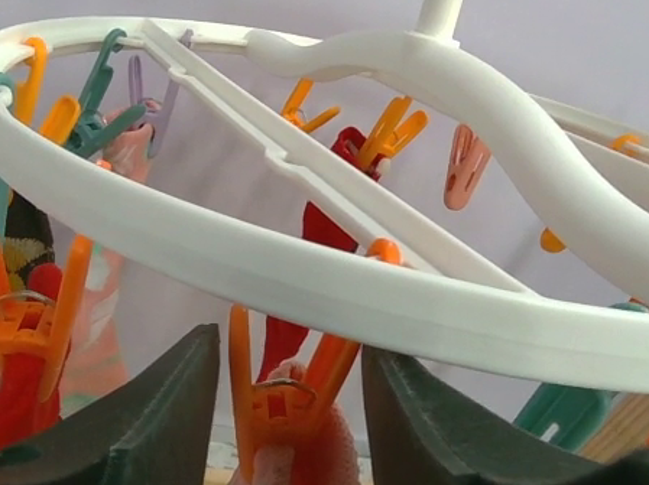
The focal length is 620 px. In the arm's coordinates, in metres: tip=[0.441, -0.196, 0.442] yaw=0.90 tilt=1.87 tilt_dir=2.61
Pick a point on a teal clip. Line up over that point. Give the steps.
Teal clip: at (91, 137)
Where the gripper would land: (291, 339)
Offset right in the picture ≈ -0.075 m
Offset up in the picture ≈ 0.100 m
Picture right, in the arm's axes = (cos(yaw), sin(yaw)) = (cos(0.90), sin(0.90)) = (0.622, 0.783)
Picture up, in the arm's axes = (-sin(yaw), cos(yaw)) = (-0.783, 0.622)
Move = offset right × picture right + offset up × picture up = -0.075 × (0.622, 0.783) + 0.100 × (-0.783, 0.622) = (-0.125, 0.003) m
Goal = tip + move = (0.441, -0.196) + (-0.125, 0.003) = (0.316, -0.193) m
Length of the move = √((-0.125)² + 0.003²) = 0.125 m
Lined up to begin with (within 0.02 m)? 0.125 ≥ 0.02, so no
